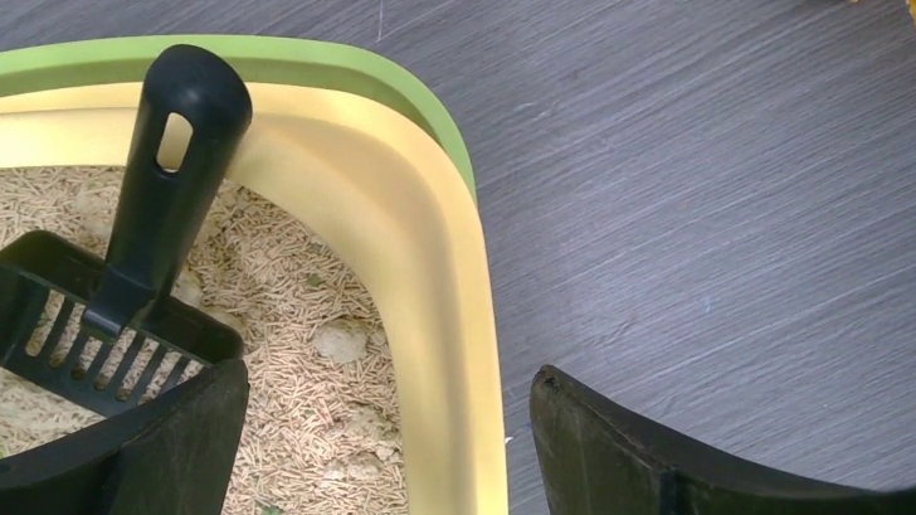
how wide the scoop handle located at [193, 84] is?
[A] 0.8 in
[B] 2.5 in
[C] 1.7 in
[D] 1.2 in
A

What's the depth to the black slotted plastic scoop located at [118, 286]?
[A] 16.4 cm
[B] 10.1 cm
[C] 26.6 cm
A

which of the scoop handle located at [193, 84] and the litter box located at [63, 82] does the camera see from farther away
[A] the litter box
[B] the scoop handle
A

